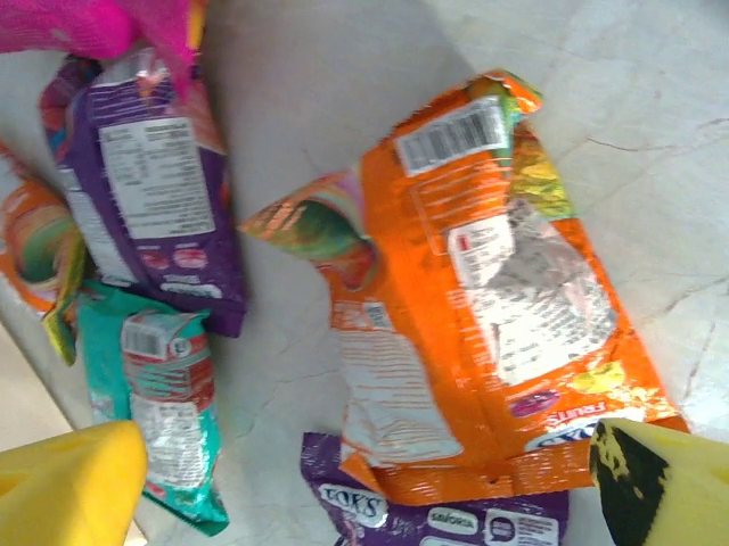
**What's the depth to the orange packet near [478, 296], in m? Digits only.**
0.142

**I want to know how far the teal packet near [160, 399] is from the spot at pixel [276, 58]. (in m) Digits only.**
0.201

**Say which is more distant from the camera: the spot at pixel [134, 472] or the teal packet near [160, 399].**
teal packet near [160, 399]

**how far away is the spot at pixel [97, 127] from the camera in this shot
(in m) Digits only.**
0.228

**Depth order question: does the spot at pixel [643, 515] come after the spot at pixel [545, 356] going away from the camera?**
no

**Estimate how far from the lens the spot at pixel [276, 58] is. (in m) Digits only.**
0.217

